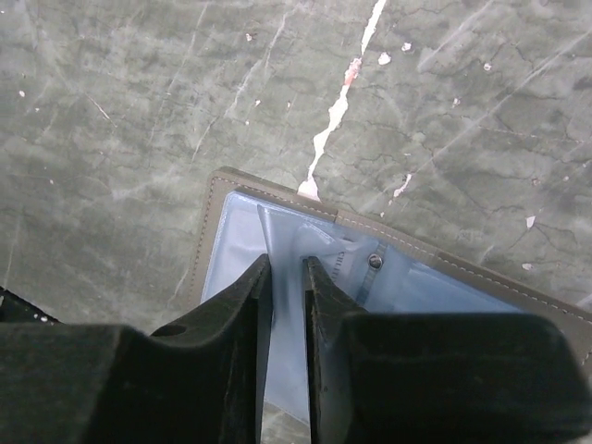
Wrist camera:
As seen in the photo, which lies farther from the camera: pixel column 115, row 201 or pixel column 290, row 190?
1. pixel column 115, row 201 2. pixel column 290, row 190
1. pixel column 115, row 201
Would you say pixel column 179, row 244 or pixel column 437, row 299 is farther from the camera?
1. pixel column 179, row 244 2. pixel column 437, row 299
1. pixel column 179, row 244
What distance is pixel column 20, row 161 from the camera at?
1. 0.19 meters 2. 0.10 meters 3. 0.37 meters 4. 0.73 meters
1. 0.19 meters
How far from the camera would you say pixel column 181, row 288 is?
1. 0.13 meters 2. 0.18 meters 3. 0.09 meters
2. 0.18 meters
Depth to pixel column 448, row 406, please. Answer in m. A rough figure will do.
0.03 meters.
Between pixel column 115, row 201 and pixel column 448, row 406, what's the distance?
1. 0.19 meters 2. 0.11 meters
1. 0.19 meters
